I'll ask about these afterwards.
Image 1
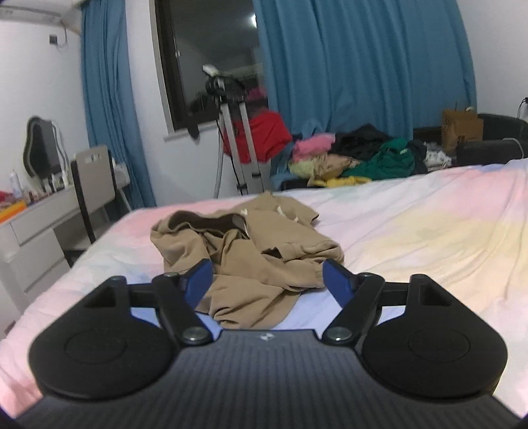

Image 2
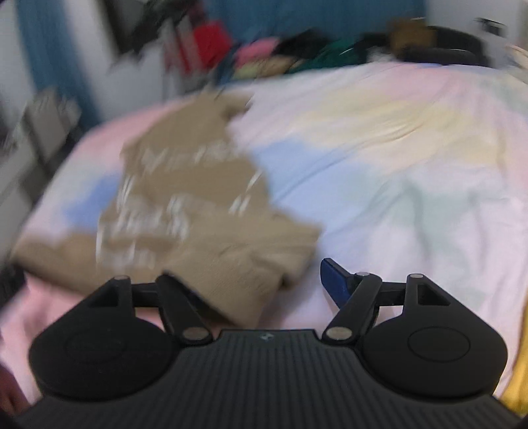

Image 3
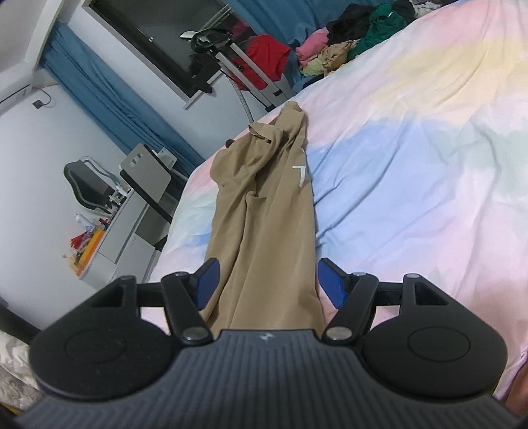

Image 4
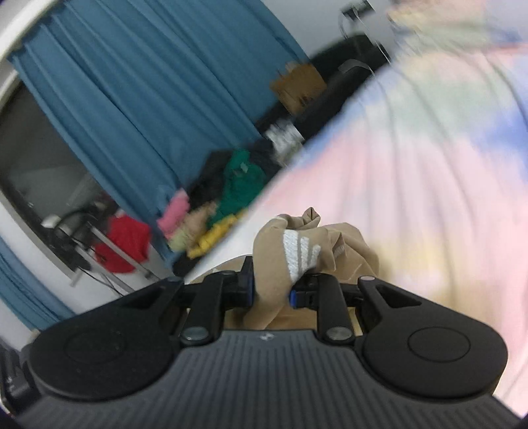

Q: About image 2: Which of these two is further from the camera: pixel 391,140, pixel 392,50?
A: pixel 392,50
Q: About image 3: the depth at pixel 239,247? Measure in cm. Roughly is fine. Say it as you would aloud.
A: thirty-eight centimetres
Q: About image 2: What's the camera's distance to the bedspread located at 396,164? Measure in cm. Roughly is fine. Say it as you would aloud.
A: twenty-seven centimetres
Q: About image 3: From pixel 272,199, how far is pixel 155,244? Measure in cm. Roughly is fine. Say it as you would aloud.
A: one hundred thirty-seven centimetres
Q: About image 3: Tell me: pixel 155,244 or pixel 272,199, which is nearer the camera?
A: pixel 272,199
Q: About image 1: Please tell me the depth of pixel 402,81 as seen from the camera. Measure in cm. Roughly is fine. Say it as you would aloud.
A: one hundred twenty-four centimetres
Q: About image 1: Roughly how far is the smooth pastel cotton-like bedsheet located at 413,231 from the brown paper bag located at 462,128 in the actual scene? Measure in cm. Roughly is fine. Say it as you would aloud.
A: one hundred twenty-five centimetres
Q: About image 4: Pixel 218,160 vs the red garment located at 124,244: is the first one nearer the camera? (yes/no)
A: no
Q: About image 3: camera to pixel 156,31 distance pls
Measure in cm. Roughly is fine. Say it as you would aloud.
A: one hundred forty-one centimetres
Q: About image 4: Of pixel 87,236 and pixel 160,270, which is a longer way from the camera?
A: pixel 160,270
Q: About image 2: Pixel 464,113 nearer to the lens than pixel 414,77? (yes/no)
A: yes
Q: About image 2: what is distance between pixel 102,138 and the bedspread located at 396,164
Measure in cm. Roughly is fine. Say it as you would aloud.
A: sixty-five centimetres
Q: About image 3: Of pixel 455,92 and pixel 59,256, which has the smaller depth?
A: pixel 455,92
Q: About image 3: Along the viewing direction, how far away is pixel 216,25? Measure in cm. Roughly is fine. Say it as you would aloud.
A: one hundred forty centimetres
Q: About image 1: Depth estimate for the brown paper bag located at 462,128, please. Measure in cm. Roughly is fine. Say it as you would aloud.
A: one hundred six centimetres
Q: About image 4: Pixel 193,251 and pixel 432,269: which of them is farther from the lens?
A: pixel 193,251
